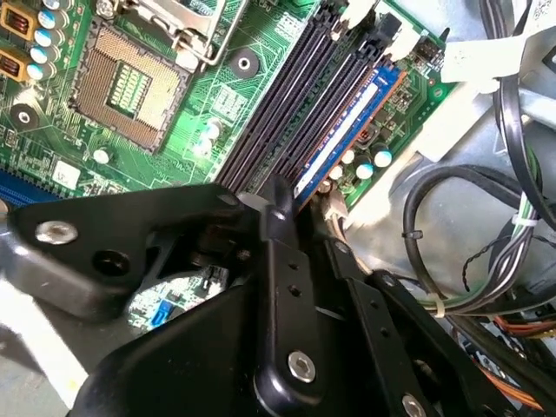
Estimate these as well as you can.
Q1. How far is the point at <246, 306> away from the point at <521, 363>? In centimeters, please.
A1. 14.4

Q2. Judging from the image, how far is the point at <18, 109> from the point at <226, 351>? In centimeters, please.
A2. 15.9

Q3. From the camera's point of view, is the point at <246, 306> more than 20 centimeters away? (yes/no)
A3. No

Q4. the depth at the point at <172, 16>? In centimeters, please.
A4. 13.0

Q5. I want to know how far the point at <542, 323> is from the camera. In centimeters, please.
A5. 15.6

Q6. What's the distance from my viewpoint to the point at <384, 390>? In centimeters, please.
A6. 6.5

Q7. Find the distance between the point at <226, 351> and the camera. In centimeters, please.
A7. 6.6

